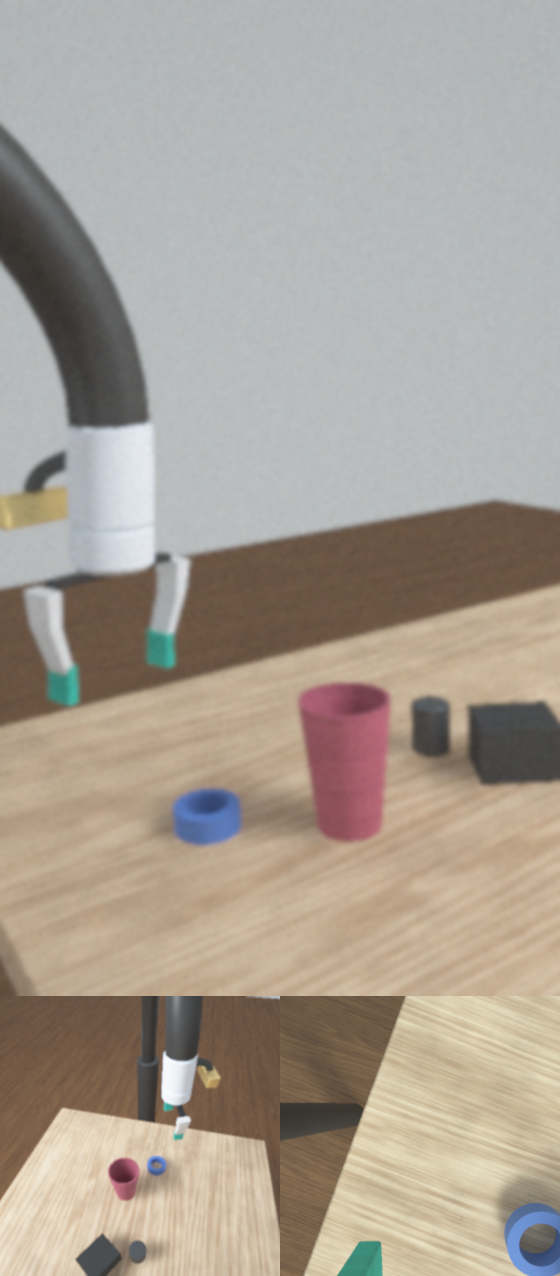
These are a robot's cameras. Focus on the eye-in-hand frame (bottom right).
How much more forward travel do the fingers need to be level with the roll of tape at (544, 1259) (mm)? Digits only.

105

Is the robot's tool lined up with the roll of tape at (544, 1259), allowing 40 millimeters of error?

no

